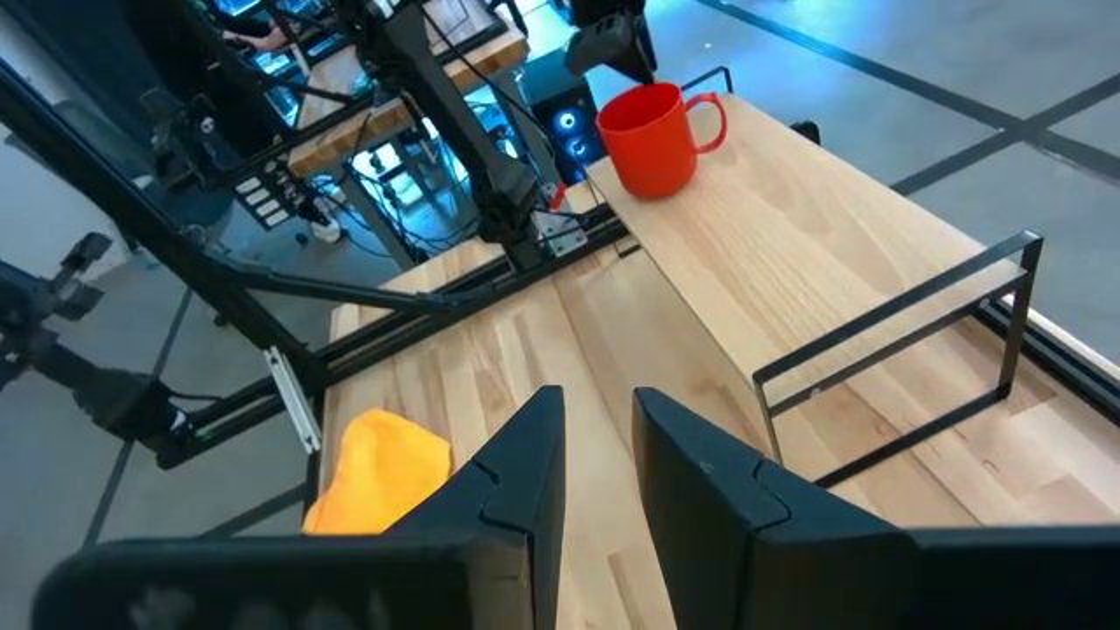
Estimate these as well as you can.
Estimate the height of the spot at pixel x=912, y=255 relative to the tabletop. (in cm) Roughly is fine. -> 15 cm.
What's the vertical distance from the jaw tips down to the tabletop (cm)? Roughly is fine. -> 41 cm.
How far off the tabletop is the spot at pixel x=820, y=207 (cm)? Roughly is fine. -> 15 cm.
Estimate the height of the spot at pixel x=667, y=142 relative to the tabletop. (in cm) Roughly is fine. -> 21 cm.
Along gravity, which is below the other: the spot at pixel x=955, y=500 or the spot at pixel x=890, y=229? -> The spot at pixel x=955, y=500.
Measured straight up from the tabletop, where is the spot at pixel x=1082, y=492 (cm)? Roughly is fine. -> 0 cm.
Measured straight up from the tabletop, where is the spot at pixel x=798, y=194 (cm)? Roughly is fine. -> 15 cm.
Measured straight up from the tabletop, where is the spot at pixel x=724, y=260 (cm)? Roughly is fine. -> 15 cm.
